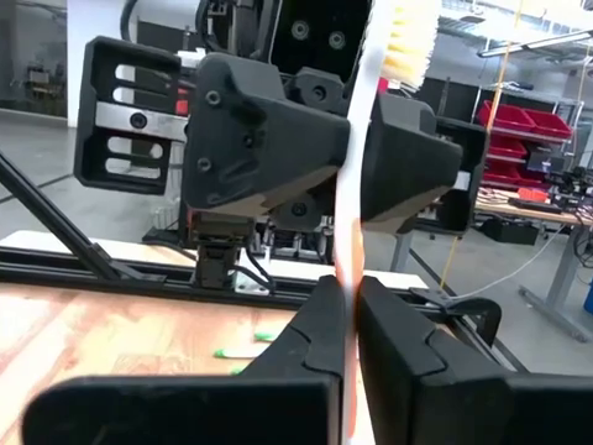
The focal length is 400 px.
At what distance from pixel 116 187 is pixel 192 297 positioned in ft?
1.384

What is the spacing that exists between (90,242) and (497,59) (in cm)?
561.8

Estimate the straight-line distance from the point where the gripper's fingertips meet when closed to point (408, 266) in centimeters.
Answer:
316.4

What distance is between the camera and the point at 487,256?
3630 millimetres

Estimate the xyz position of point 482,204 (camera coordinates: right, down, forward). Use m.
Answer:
(1.050, -0.101, 2.197)

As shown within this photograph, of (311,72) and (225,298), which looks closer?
(311,72)

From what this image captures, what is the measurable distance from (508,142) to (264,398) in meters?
4.821

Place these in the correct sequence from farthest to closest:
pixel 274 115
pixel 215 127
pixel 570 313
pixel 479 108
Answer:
pixel 479 108
pixel 570 313
pixel 215 127
pixel 274 115

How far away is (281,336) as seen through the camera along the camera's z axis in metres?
0.070

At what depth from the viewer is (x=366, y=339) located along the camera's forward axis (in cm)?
8.4

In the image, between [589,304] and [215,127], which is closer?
[215,127]

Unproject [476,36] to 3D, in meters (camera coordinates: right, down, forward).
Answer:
(2.257, -2.334, 4.866)

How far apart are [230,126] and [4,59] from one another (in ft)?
22.411

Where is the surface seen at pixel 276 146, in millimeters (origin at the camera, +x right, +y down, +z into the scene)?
(-6, -24, 126)

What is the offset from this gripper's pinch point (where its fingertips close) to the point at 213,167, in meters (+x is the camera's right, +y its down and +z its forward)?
(-0.046, -0.040, 0.044)

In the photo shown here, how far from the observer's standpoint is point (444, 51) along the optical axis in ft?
16.048

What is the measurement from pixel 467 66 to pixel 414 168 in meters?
5.616

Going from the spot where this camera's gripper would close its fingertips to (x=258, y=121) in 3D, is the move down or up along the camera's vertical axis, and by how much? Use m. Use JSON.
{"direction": "up", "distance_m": 0.055}

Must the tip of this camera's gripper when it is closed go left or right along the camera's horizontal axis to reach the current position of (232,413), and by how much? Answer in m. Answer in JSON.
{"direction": "left", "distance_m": 0.019}

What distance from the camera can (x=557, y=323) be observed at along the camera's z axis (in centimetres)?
252.7

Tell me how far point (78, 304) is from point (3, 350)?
4.19 inches

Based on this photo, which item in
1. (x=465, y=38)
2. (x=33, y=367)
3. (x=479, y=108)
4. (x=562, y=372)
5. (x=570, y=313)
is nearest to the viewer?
(x=33, y=367)

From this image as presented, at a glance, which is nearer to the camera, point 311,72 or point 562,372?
point 311,72

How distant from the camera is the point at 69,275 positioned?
55.4 centimetres

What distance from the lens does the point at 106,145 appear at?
161 millimetres

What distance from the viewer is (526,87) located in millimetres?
4915

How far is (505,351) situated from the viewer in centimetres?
213.1
